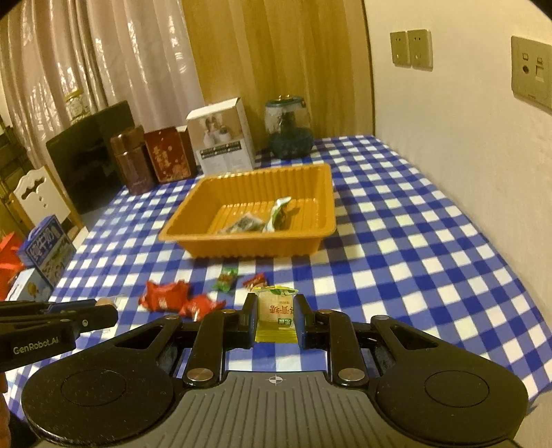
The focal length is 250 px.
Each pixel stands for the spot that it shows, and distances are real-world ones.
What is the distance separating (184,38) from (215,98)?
3.063ft

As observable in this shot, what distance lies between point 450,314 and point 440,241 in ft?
0.46

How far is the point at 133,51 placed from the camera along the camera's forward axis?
107.2cm

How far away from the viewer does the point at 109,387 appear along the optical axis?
44 mm

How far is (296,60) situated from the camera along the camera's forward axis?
59.3 cm

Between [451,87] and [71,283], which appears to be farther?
[71,283]

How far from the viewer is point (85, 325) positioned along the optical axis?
132 mm

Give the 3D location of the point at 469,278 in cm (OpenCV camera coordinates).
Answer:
(27.1, 5.7, 28.3)

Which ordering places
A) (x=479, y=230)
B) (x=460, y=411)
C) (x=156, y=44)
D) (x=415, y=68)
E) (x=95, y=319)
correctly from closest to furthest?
(x=460, y=411) → (x=95, y=319) → (x=479, y=230) → (x=415, y=68) → (x=156, y=44)

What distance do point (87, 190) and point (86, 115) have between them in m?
0.31

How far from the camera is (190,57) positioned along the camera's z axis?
3.795ft

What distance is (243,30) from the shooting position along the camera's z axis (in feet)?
1.72

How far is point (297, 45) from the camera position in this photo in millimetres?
564

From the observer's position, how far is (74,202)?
87.4 cm

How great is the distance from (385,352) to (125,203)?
2.507 ft

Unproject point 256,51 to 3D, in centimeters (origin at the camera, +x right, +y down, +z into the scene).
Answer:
(-5.1, -51.0, 56.9)

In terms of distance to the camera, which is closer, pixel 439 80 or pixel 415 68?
pixel 439 80
